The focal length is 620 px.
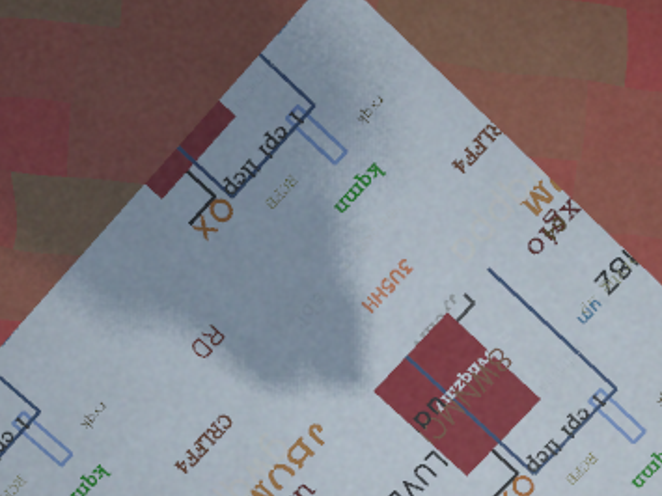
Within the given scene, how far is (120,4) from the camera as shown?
19.3 cm

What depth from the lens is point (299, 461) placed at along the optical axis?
0.19 m

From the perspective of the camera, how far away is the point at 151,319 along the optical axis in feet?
0.63

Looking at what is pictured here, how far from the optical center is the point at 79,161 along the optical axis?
0.638 feet

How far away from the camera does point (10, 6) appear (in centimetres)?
19.7

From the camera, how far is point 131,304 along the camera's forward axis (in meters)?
0.19

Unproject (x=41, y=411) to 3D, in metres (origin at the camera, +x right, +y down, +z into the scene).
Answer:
(-0.087, 0.050, 0.195)

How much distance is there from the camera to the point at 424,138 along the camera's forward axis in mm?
184

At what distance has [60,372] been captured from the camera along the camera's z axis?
7.66 inches

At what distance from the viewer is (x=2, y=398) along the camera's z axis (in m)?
0.20
